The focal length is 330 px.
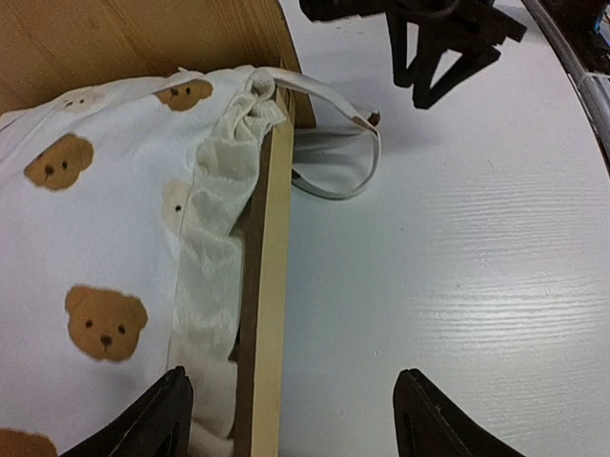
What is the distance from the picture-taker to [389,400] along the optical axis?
214mm

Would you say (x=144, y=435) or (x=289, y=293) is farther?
(x=289, y=293)

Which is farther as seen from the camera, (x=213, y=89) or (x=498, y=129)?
(x=498, y=129)

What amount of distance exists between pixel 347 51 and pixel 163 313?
0.35 meters

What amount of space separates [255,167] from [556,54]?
0.43 m

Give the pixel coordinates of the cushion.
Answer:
(86, 220)

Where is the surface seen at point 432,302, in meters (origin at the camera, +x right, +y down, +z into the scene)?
(0.107, 0.062, 0.235)

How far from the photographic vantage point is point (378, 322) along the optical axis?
0.24 meters

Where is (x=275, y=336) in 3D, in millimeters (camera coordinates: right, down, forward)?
(-12, 70, 191)

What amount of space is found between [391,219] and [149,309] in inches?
7.97

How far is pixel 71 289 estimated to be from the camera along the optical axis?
11.6 centimetres

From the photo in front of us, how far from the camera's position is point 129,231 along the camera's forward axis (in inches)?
5.69

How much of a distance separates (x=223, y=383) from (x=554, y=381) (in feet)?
0.83

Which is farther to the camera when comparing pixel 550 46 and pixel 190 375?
pixel 550 46

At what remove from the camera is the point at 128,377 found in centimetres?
12.2

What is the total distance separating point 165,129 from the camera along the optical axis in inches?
6.73

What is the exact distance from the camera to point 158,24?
0.20 m

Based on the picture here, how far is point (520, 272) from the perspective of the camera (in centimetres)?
22.3
